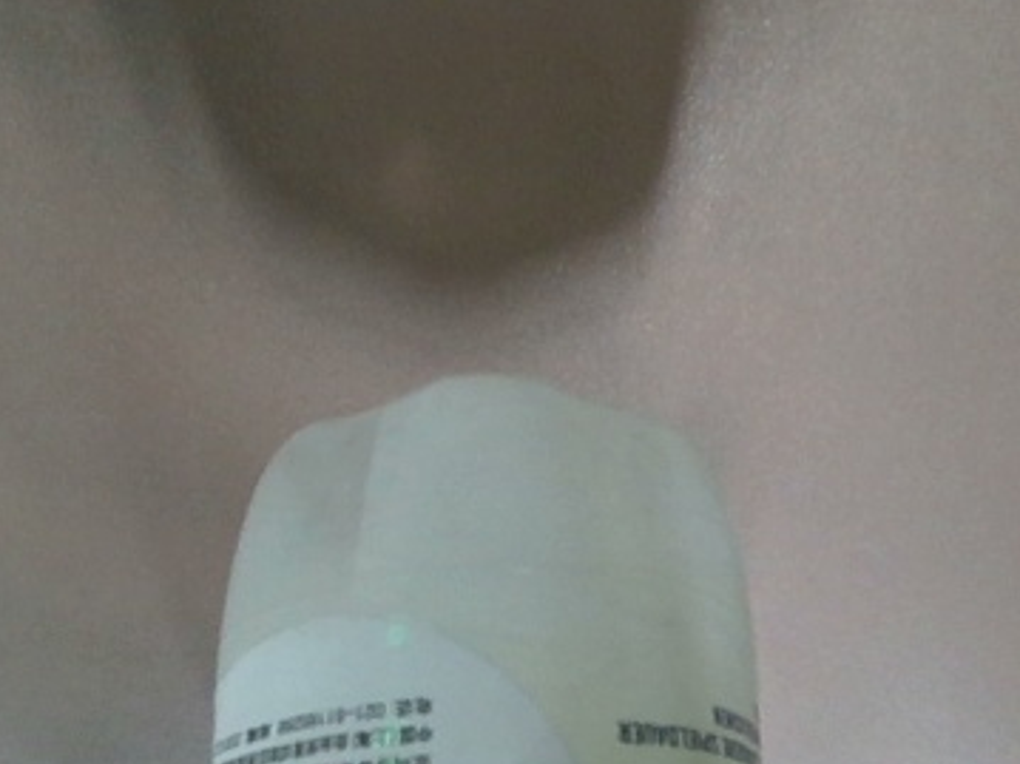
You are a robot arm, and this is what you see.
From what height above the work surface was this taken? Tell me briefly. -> It's 14.6 cm up.
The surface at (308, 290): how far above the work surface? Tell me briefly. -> It's 0.0 cm up.
